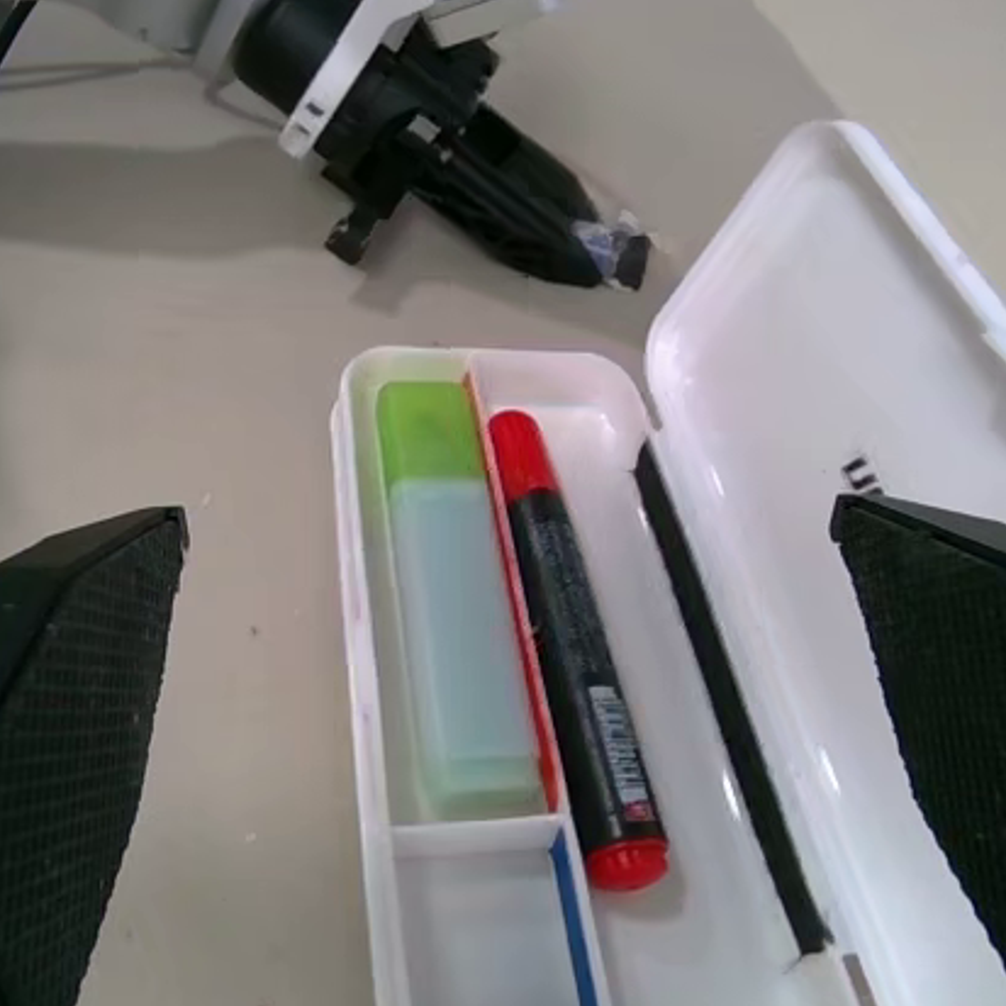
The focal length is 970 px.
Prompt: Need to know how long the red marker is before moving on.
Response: That's around 12.4 centimetres.

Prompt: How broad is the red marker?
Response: The red marker: about 1.6 centimetres.

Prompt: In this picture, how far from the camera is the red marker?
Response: Close to 19.3 centimetres.

